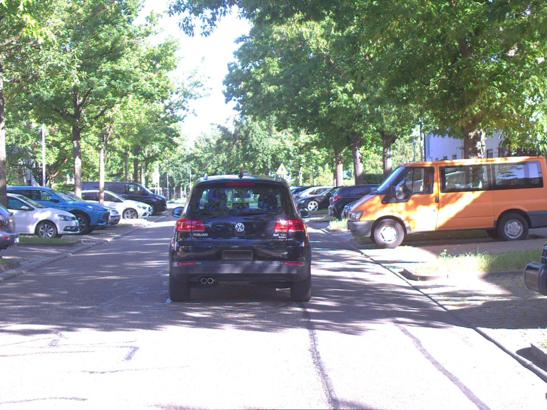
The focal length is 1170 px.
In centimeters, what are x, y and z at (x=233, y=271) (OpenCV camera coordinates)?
(-49, 79, 1414)

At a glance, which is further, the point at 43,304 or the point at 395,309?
the point at 43,304

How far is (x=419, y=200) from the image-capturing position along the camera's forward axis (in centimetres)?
2739

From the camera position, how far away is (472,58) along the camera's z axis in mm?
28503

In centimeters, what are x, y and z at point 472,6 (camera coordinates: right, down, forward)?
(509, -505, 2992)

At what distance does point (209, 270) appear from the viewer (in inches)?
556

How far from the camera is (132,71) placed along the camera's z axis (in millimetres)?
44116

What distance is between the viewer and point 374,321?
12927mm

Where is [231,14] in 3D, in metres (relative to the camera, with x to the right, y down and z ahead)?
(-1.09, -4.95, 30.55)

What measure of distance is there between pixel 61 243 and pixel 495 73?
1195cm

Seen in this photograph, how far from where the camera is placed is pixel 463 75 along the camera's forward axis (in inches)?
1222

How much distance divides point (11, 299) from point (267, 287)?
3.91 m

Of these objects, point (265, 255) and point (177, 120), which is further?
point (177, 120)

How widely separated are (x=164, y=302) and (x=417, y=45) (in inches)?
708

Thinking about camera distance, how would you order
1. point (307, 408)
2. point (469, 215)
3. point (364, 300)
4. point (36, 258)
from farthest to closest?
1. point (469, 215)
2. point (36, 258)
3. point (364, 300)
4. point (307, 408)

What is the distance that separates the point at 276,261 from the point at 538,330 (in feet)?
11.4

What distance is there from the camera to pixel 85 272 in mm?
21070

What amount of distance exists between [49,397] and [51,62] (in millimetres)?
21841

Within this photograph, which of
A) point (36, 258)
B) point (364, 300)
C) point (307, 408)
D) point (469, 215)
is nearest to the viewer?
point (307, 408)

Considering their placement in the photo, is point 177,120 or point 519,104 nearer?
point 519,104

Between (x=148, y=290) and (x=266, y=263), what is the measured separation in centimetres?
302

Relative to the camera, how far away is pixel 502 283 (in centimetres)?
1692

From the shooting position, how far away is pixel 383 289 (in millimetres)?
16647
